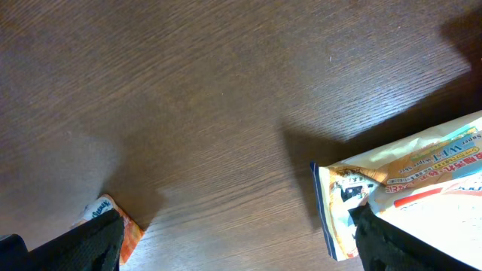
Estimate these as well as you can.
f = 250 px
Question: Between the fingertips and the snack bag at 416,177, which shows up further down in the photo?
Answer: The fingertips are further down in the photo.

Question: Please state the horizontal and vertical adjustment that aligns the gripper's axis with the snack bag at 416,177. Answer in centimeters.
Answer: The sideways and vertical offset from the gripper's axis to the snack bag at 416,177 is 15.6 cm to the right and 5.2 cm down.

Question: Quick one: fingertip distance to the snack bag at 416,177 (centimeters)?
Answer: Measured at the fingertips, my distance to the snack bag at 416,177 is 19.7 cm.

